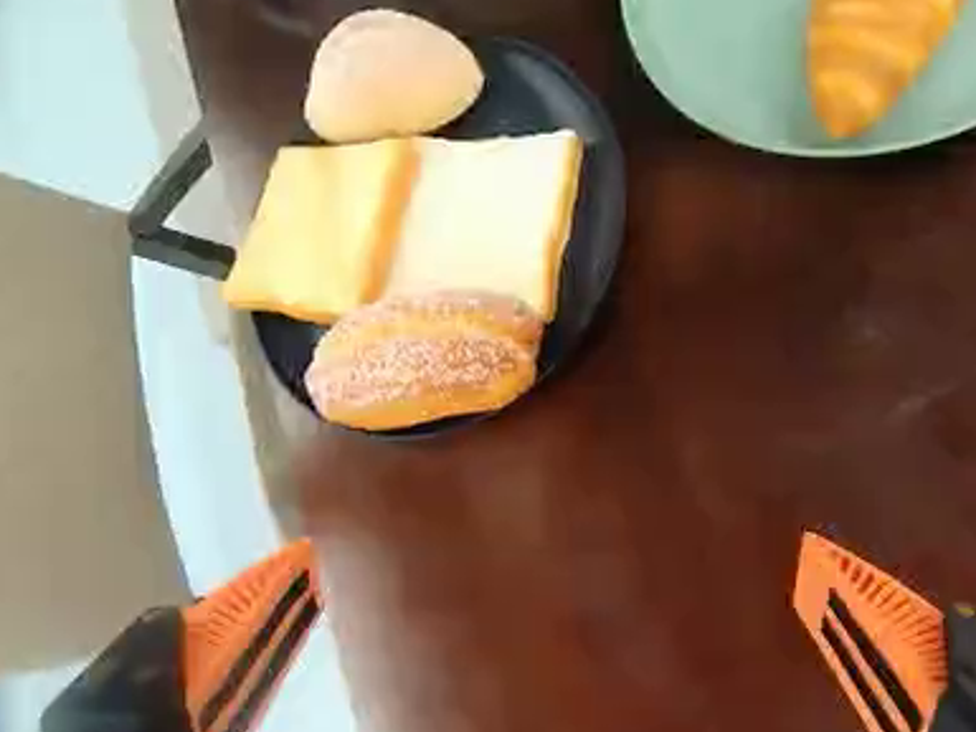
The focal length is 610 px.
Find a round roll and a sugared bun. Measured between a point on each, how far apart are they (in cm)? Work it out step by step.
Round roll: at (394, 79), depth: about 34.9 cm
Sugared bun: at (427, 368), depth: about 28.7 cm
Difference in the image plane: about 17.6 cm
Depth difference = 34.9 - 28.7 = 6.2 cm
Total distance = sqrt(difference in the image plane^2 + depth difference^2) = sqrt(17.6^2 + 6.2^2) = 18.7 cm
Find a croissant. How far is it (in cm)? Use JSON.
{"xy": [893, 3], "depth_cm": 27.4}
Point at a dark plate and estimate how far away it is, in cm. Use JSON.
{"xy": [602, 216], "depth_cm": 33.7}
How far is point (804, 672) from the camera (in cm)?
28.0
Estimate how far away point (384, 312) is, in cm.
30.7
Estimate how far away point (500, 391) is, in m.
0.299
